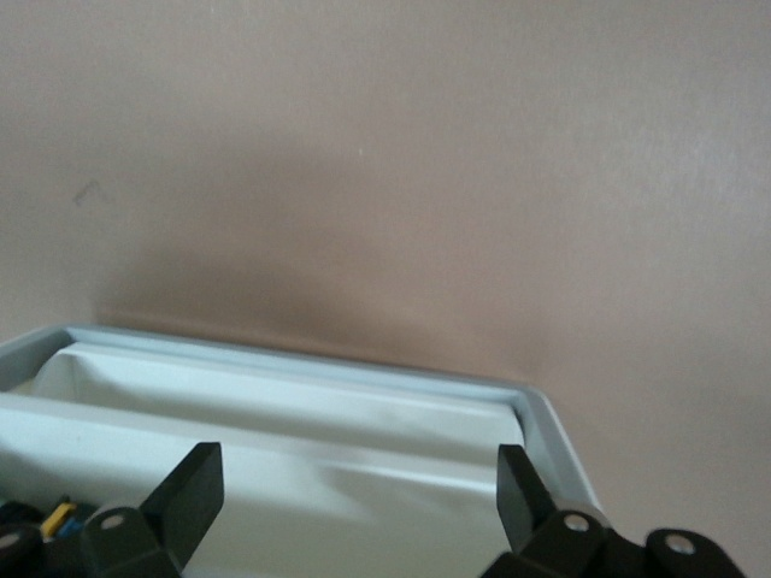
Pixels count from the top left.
Suppose you drive the end effector forward by 44 mm. Would you still come up short of the open drawer at pixel x=300, y=422?
[A] Yes [B] No
-> A
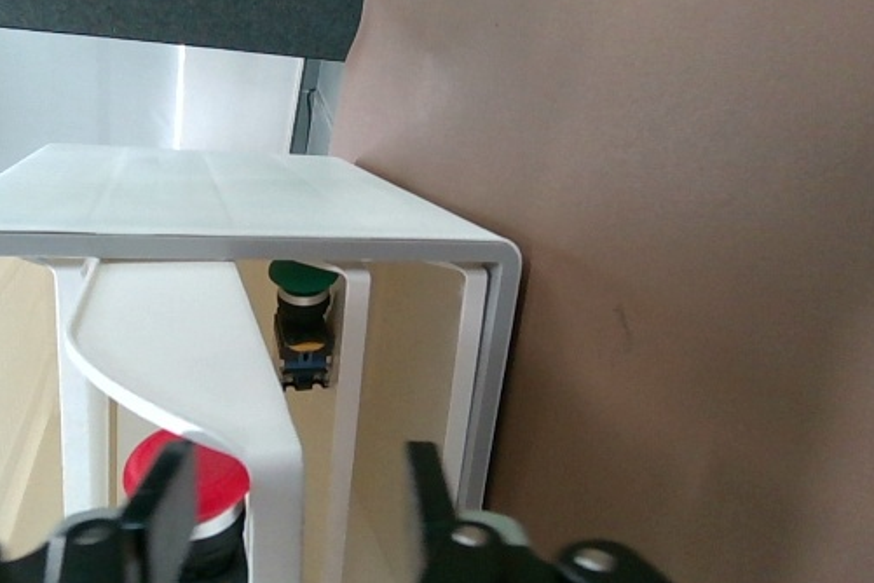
Suppose you drive the end effector forward by 500 mm. Would you still come up short of the green-capped button at pixel x=302, y=281?
[A] No [B] Yes
-> A
